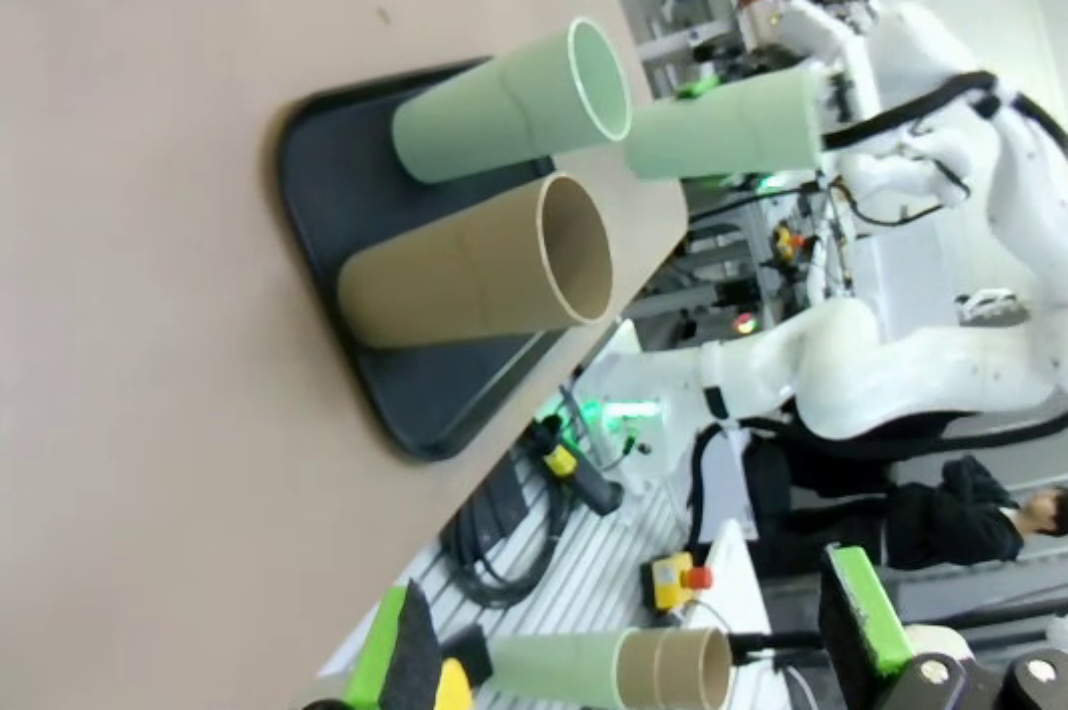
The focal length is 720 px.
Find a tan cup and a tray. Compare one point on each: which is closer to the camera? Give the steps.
Tan cup: at (516, 263), depth ≈ 35.7 cm
Tray: at (346, 189), depth ≈ 43.6 cm
Comparison: 35.7 < 43.6
Closer to the camera: tan cup
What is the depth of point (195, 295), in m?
0.333
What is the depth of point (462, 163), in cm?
48.1
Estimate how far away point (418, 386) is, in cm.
47.7
